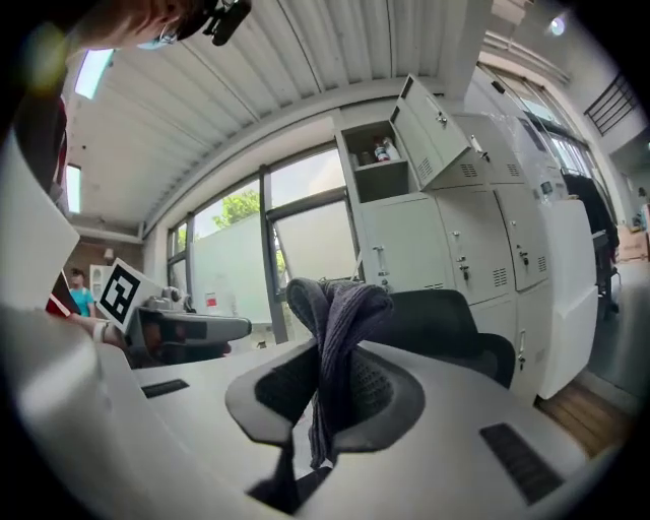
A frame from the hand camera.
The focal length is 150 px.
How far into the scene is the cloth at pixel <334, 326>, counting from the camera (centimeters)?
About 8.2 cm from the camera.
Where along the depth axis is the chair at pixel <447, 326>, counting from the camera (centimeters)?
The depth is 31.1 cm.
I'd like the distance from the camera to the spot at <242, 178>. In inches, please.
Looks like 70.0 in.
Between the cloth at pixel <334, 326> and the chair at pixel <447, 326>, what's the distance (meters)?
About 0.391 m, straight-line.
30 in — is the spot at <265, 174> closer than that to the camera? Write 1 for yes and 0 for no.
0
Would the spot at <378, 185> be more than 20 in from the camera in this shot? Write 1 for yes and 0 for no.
1
